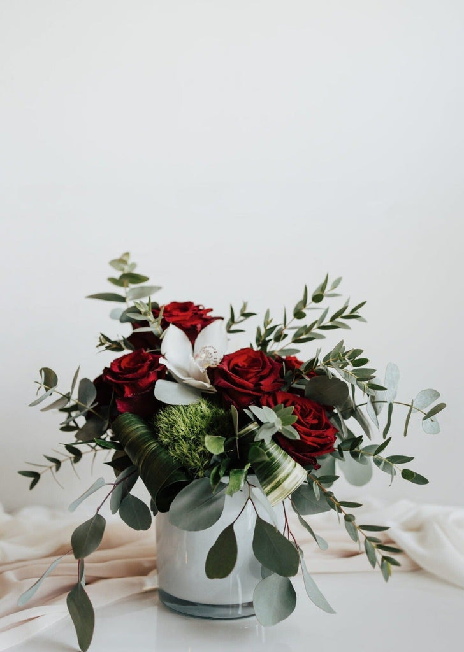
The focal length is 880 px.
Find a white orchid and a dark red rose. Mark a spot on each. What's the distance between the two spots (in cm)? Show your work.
White orchid: at (190, 362), depth ~ 101.2 cm
Dark red rose: at (176, 317), depth ~ 104.0 cm
Difference across the image ~ 5.5 cm
Depth difference = 104.0 - 101.2 = 2.8 cm
Straight-line distance = sqrt(difference across the image**2 + depth difference**2) = sqrt(5.5**2 + 2.8**2) = 6.2 cm
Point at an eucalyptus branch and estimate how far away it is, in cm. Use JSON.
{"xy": [360, 530], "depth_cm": 90.4}
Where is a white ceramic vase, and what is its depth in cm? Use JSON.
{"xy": [193, 558], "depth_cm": 97.8}
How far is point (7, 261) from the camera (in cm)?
139.0
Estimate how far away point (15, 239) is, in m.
1.394
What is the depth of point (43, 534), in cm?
125.6
